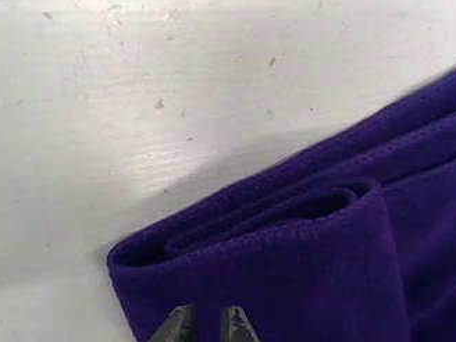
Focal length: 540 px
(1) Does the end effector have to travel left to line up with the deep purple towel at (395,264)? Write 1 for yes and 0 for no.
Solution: 0
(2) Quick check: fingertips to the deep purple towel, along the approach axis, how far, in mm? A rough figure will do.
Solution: 45
